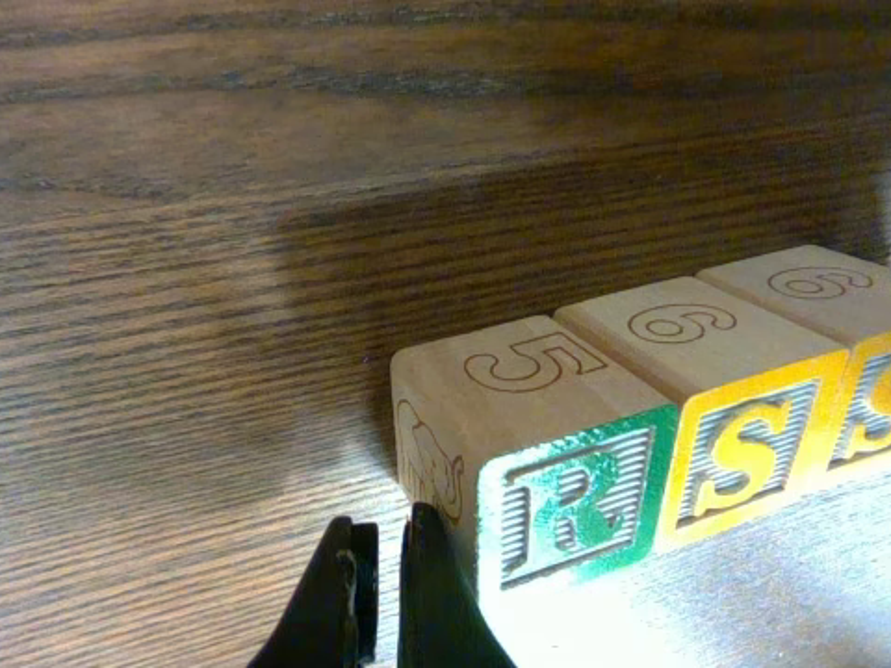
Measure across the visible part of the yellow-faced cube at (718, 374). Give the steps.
Actual size ≈ 4.1 cm
Edge pixels: (676, 279), (777, 505)
Size in pixels = √((777 − 676)² + (505 − 279)²) = 248 px
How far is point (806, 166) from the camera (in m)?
0.111
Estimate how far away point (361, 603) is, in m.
0.086
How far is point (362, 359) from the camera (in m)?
0.098
